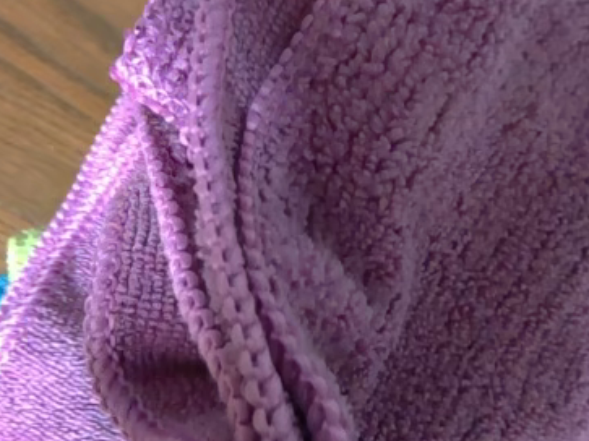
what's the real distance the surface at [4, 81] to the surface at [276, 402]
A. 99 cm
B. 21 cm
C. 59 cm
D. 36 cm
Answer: B
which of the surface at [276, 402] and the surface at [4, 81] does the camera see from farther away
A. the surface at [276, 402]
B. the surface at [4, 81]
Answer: B
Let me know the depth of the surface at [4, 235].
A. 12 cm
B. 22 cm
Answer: B
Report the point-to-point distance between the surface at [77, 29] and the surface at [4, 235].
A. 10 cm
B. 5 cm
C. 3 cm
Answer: A
